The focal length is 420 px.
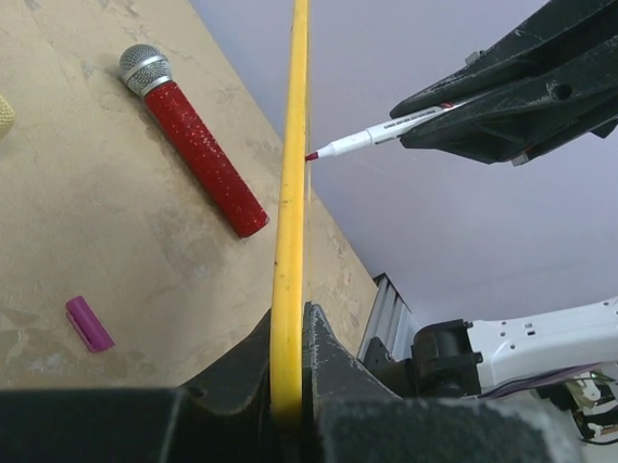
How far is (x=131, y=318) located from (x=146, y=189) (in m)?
0.136

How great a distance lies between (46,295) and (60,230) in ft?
0.178

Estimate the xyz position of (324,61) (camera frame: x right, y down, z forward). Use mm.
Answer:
(25, -280, 701)

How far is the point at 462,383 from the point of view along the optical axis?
46.4cm

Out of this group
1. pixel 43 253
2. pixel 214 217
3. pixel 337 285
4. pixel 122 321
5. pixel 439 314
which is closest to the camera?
pixel 43 253

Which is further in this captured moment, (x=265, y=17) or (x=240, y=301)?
(x=265, y=17)

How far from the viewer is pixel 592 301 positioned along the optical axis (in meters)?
0.719

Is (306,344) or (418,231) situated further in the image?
(418,231)

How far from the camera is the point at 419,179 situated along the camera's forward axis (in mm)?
719

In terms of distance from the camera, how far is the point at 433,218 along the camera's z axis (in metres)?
0.736

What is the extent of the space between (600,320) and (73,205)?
520 millimetres

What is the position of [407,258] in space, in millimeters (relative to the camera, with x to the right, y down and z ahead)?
(183, 51, 779)

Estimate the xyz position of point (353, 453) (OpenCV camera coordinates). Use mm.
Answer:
(3, 16, 31)

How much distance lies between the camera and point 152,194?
0.412m

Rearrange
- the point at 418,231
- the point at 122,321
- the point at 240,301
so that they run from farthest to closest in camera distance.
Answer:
1. the point at 418,231
2. the point at 240,301
3. the point at 122,321

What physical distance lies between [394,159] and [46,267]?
0.554 meters

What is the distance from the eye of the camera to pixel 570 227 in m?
0.679

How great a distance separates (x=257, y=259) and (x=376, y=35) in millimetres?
415

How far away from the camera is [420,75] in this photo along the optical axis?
668 millimetres

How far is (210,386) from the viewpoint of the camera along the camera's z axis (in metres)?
0.077

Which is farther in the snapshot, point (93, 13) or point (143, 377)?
point (93, 13)

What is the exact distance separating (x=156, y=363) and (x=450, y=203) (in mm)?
554

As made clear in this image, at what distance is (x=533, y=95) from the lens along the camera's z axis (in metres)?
0.212
